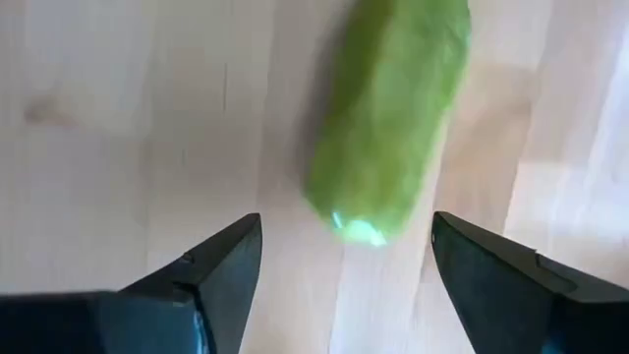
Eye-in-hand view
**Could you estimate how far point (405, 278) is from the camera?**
About 6.7 inches.

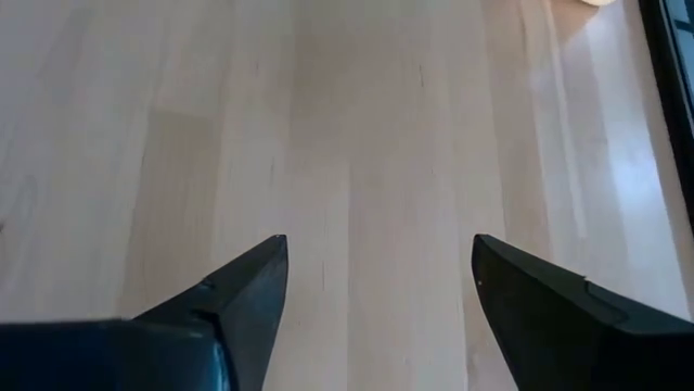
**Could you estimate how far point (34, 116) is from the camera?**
About 8.5 inches.

